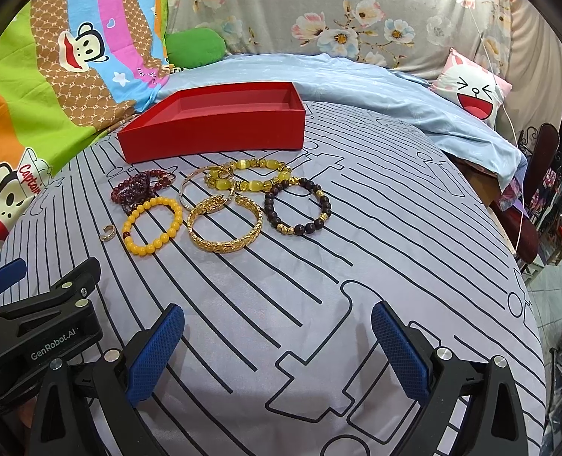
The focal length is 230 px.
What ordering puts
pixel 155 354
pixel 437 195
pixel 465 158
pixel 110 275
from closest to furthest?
pixel 155 354, pixel 110 275, pixel 437 195, pixel 465 158

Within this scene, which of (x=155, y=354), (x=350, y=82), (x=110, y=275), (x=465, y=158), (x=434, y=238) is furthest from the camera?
(x=350, y=82)

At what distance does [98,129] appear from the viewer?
35.9 centimetres

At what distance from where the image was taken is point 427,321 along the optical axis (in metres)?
0.121

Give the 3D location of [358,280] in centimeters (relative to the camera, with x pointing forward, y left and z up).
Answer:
(14.5, -5.1, -3.4)

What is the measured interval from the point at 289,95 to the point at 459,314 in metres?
0.459

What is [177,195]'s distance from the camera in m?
0.210

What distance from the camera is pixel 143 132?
23.2 centimetres

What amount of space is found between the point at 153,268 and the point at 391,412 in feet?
0.590

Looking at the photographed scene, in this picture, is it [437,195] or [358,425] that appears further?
[437,195]

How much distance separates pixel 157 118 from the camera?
0.332 meters

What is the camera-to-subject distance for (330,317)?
12.7 cm

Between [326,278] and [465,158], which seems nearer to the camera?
[326,278]

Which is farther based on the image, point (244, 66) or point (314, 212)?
point (244, 66)

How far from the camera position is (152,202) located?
7.74 inches

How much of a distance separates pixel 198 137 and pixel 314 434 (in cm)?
29.0

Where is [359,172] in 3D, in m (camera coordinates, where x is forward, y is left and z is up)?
(0.238, -0.085, 0.061)

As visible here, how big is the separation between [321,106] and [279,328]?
433 millimetres

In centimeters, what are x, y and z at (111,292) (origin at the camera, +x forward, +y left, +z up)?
(13.2, 12.3, -4.5)

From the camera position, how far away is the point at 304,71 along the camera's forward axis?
62.9 cm

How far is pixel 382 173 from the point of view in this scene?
23.9cm

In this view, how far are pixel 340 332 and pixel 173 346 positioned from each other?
0.091 metres

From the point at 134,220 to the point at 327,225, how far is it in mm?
171
